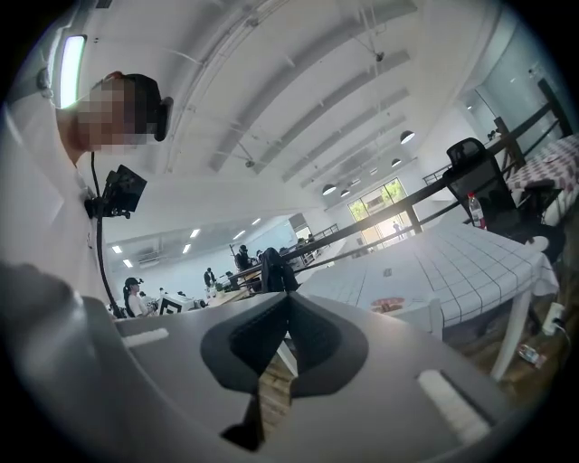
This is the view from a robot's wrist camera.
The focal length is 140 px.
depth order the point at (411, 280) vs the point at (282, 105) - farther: the point at (282, 105)
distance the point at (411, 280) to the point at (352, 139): 17.5 feet
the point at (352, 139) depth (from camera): 13.7 feet
